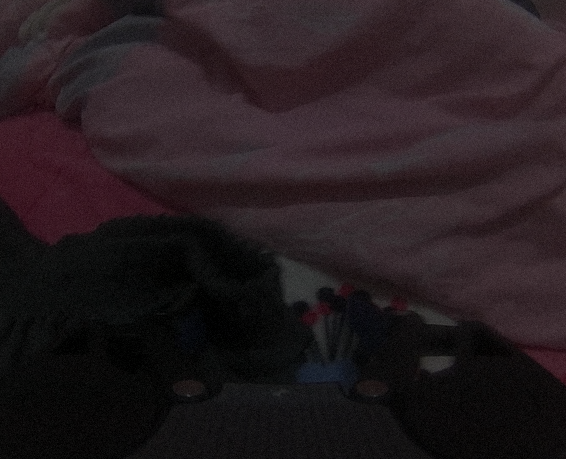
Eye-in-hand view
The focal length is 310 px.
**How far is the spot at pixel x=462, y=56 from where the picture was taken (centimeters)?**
15.0cm

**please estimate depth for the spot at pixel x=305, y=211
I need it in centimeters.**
15.6cm

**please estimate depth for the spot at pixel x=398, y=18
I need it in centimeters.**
15.9cm

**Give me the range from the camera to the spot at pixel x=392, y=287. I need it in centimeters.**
15.4cm

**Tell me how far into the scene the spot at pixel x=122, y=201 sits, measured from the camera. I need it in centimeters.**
19.0cm

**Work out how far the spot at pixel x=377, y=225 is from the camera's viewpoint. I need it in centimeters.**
14.7cm

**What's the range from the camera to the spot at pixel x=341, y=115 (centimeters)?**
17.0cm

